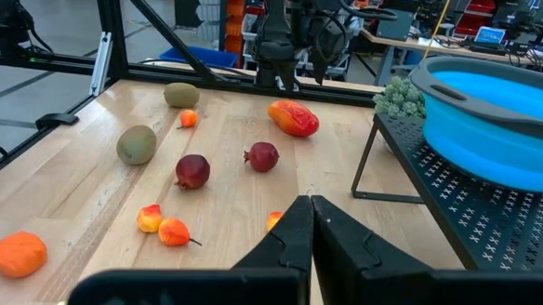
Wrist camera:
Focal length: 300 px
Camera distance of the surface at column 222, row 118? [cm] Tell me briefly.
That's 63.4 centimetres.
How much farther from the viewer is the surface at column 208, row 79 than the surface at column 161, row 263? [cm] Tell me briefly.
Roughly 42.9 centimetres farther from the camera.
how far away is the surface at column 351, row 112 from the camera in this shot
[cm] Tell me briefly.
Roughly 74.4 centimetres.
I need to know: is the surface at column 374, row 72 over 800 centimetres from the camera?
Nope.
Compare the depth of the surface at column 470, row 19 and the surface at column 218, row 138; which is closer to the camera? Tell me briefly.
The surface at column 218, row 138, it seems.
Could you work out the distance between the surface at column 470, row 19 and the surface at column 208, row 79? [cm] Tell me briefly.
I get 456.8 centimetres.
